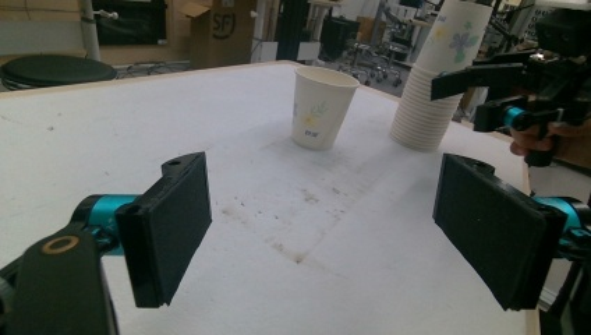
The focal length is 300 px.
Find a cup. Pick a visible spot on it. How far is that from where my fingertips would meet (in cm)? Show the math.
Where the fingertips would meet: pixel (321, 187), depth ≈ 11.4 cm
Cup: pixel (325, 87), depth ≈ 31.0 cm
Ahead = object depth − fingertip depth = 31.0 − 11.4 = 19.6 cm
Right of the fingertips ≈ 2.1 cm
Down from the fingertips ≈ -8.9 cm
Distance = √(ahead² + right² + down²) = √(19.6² + 2.1² + (-8.9)²) = 21.6 cm
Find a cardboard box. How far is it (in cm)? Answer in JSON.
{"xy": [222, 23], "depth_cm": 247.8}
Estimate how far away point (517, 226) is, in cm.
7.0
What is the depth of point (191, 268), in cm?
18.8
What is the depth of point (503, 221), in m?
0.074
